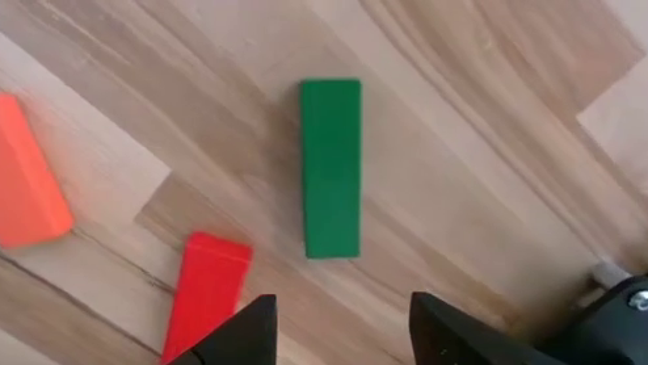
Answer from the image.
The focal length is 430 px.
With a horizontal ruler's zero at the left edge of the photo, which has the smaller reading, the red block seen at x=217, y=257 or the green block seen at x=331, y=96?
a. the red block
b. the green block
a.
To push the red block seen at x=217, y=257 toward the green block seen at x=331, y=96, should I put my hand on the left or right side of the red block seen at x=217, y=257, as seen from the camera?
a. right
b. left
b.
